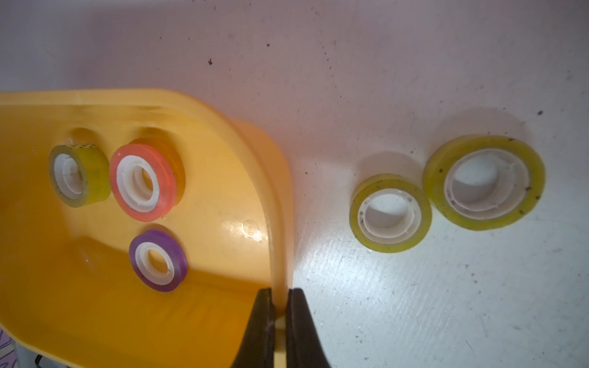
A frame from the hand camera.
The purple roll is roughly 5 centimeters across.
